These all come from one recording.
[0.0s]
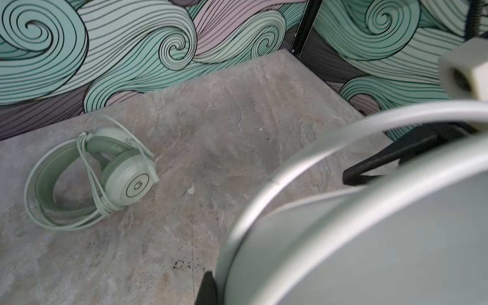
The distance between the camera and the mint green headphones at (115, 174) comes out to three hundred thirty-seven millimetres.
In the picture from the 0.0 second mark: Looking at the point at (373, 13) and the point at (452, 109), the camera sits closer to the point at (452, 109).
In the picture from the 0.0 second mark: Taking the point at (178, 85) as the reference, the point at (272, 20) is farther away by one hundred five millimetres.
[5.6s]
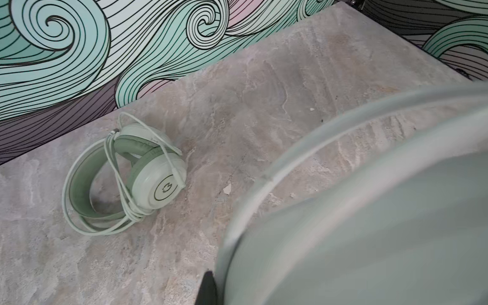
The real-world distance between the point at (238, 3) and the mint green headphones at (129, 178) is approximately four hundred sixty millimetres.
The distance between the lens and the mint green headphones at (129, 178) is three hundred twelve millimetres.
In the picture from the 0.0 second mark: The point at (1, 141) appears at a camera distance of four hundred seventeen millimetres.
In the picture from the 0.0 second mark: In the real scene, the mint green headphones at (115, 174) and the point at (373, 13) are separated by seven hundred seventy millimetres, point to point.
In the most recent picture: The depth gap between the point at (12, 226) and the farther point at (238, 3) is one hundred sixty-six millimetres.
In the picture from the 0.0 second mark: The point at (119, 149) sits three hundred sixty-five millimetres from the camera.
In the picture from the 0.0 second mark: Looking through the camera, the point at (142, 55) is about five hundred thirty-three millimetres away.
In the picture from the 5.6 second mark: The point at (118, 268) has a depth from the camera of three hundred thirty-three millimetres.
